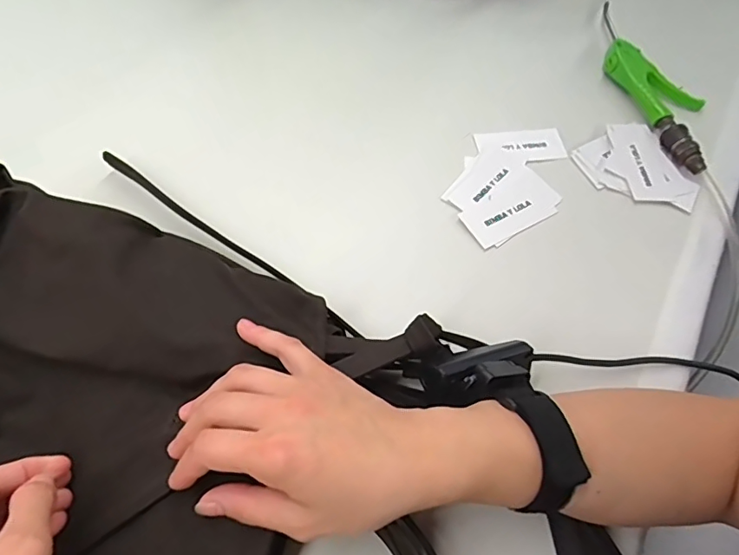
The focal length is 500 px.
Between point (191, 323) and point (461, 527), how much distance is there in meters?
0.208

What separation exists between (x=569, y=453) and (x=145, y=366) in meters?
0.248

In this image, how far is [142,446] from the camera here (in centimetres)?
29.9

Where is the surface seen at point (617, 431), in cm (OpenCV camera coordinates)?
(13.4, 8.3, 26.9)

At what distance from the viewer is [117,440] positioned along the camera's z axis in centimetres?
30.4

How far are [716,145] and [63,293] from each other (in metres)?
0.560

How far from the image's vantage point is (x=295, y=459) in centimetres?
23.3

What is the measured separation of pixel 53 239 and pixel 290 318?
0.526ft

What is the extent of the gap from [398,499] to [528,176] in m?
0.331

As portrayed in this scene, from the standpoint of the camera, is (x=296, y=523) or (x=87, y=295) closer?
(x=296, y=523)

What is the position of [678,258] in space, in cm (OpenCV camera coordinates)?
(26.9, -1.6, 43.2)

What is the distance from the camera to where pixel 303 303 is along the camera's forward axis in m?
0.331

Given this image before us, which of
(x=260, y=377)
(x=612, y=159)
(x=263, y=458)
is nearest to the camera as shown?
(x=263, y=458)

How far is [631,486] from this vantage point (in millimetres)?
261

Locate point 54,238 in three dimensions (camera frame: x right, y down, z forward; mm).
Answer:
(-203, -25, 321)

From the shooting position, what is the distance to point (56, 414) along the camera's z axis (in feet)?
1.010

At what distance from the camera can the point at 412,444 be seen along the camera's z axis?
250 mm

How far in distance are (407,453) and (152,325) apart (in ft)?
0.565

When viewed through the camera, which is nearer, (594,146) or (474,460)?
(474,460)

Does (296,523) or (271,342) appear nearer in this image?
(296,523)

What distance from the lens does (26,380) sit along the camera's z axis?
30.6 cm

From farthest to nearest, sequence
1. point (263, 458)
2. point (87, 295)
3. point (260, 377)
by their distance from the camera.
point (87, 295) → point (260, 377) → point (263, 458)

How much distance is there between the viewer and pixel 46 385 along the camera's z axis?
1.009ft
